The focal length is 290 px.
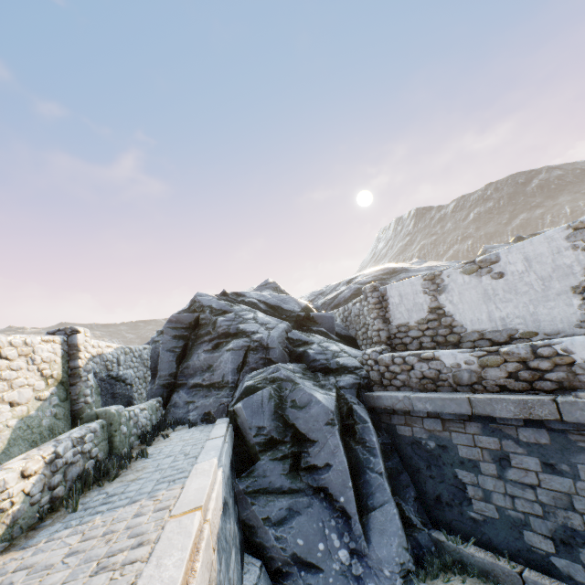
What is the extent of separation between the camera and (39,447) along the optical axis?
4.80 metres

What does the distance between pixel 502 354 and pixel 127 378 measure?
9.93m

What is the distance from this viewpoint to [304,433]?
737 centimetres

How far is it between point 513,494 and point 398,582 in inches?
109

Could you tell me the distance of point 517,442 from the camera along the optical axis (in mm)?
5555

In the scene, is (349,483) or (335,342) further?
(335,342)

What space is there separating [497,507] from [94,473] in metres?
7.70

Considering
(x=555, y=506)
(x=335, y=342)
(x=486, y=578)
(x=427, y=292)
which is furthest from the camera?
(x=335, y=342)

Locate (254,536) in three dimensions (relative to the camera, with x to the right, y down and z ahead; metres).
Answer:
(-0.86, 5.49, 6.59)

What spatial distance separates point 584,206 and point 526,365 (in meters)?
98.0

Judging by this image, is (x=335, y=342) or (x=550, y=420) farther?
(x=335, y=342)

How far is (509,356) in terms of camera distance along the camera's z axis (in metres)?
5.80

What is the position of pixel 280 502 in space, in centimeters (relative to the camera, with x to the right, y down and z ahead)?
(-27, 464, 648)

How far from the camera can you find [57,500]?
445cm

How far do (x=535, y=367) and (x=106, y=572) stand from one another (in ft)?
22.9

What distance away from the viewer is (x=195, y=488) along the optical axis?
393 cm

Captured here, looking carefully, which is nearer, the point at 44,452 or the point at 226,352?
the point at 44,452

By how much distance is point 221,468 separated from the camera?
487 cm

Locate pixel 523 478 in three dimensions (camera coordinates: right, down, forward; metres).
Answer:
(4.28, 3.45, 5.43)

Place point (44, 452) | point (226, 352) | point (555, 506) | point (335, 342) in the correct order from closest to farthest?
point (44, 452)
point (555, 506)
point (226, 352)
point (335, 342)

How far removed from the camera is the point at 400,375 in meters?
7.86

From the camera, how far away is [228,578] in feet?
13.7

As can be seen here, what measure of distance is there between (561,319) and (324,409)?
17.8ft
